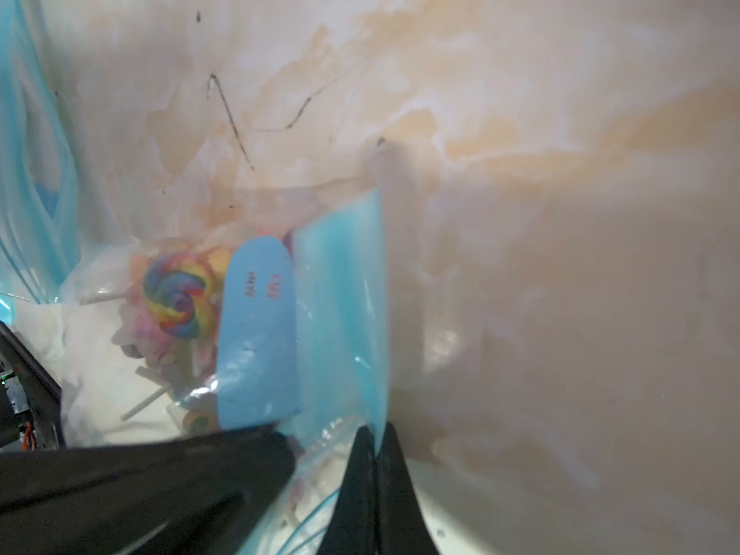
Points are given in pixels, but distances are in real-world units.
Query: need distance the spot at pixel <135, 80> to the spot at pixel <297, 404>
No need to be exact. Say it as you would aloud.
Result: one hundred forty-eight millimetres
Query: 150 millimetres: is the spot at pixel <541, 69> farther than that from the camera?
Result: nope
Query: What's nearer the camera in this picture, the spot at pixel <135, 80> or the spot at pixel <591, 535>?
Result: the spot at pixel <591, 535>
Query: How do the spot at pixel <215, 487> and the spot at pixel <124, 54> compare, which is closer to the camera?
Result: the spot at pixel <215, 487>
